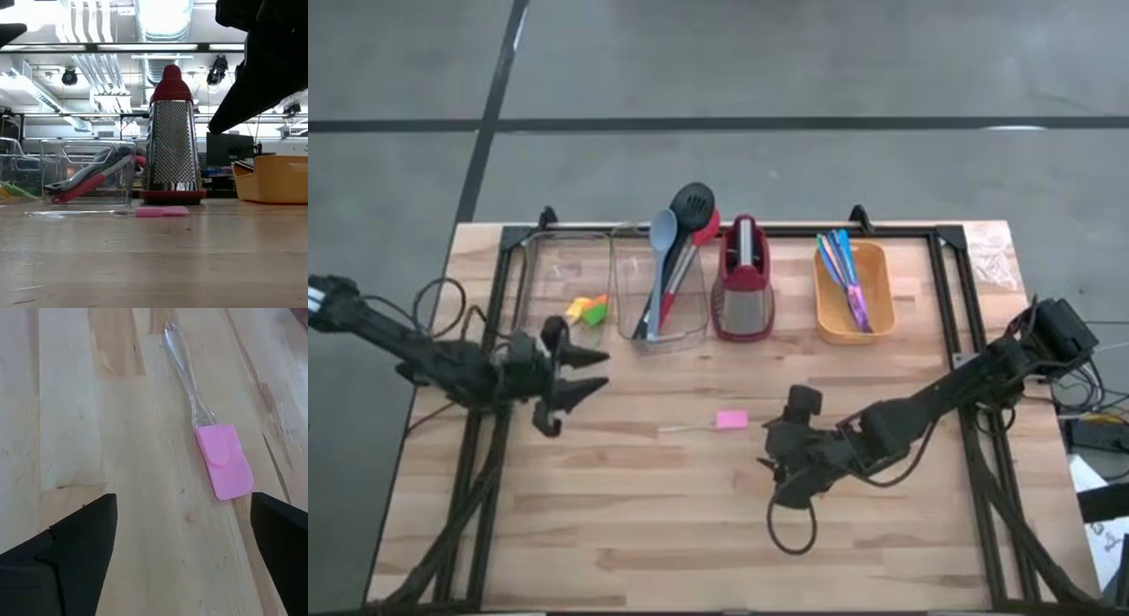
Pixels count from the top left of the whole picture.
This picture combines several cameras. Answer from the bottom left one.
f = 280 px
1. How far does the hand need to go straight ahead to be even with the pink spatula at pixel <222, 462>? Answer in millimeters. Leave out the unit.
102
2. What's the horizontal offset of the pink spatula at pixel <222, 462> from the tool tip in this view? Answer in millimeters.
33 right
